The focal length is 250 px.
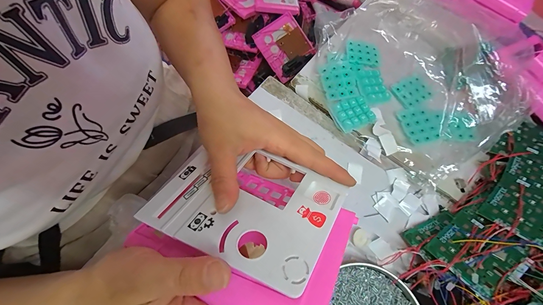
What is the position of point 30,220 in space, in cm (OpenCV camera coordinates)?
(-19.9, 5.6, 20.9)

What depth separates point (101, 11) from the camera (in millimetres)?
183

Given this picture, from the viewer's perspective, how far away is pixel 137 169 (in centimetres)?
35.4

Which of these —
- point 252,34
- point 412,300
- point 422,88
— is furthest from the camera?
point 252,34

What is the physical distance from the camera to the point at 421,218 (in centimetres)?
33.0

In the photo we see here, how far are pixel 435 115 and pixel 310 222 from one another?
30.0cm

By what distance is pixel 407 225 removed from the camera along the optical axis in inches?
12.94

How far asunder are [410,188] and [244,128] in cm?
26.2

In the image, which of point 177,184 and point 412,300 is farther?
point 412,300

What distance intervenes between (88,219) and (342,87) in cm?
40.0

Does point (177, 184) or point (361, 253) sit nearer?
point (177, 184)

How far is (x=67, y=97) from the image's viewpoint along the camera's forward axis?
0.574 ft

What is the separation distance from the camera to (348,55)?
15.50 inches

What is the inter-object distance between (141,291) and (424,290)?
0.963 ft

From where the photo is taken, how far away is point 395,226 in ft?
1.070

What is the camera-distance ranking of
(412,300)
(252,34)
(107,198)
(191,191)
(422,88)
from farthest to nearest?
1. (252,34)
2. (422,88)
3. (107,198)
4. (412,300)
5. (191,191)

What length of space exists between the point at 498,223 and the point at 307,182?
24.9cm

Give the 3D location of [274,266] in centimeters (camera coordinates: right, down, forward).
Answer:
(0.2, 7.8, 17.2)

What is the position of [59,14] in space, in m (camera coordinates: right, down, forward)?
(-0.135, -0.088, 0.159)

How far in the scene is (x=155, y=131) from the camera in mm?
355

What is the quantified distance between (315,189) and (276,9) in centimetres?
67.5

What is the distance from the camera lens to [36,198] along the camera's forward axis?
201mm

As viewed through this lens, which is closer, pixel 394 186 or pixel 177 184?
pixel 177 184
